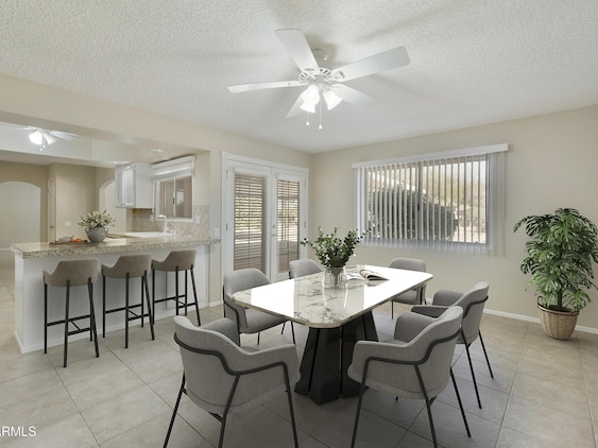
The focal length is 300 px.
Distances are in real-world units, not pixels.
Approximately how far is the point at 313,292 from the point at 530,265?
2.72 metres

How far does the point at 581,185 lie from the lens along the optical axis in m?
3.42

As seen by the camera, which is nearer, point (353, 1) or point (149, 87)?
point (353, 1)

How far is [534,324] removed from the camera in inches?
144

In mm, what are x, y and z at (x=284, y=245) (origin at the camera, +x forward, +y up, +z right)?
(5491, -400, -277)

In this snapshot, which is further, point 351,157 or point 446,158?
point 351,157

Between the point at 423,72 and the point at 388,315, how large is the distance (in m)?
2.87

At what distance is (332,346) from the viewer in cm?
216

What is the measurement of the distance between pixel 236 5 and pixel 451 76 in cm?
195

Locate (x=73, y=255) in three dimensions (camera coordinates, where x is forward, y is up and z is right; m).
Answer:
(3.11, -0.33, -2.34)

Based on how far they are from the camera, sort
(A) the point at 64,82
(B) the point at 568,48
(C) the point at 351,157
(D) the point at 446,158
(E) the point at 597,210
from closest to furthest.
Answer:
(B) the point at 568,48 < (A) the point at 64,82 < (E) the point at 597,210 < (D) the point at 446,158 < (C) the point at 351,157

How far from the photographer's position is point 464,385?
2357 millimetres

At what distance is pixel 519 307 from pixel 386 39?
3640 mm

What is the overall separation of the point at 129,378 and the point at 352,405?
179cm

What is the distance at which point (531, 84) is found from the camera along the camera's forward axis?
2.81 m

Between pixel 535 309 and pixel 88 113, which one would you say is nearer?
pixel 88 113

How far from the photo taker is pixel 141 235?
527 cm

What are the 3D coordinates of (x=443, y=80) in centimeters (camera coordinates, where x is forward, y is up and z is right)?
(275, 131, 132)

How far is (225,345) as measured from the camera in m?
1.36

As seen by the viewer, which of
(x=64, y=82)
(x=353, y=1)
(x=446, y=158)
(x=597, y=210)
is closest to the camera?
(x=353, y=1)

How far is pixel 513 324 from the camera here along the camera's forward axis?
3661 mm

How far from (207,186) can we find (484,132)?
3.90 m

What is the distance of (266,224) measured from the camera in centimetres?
517
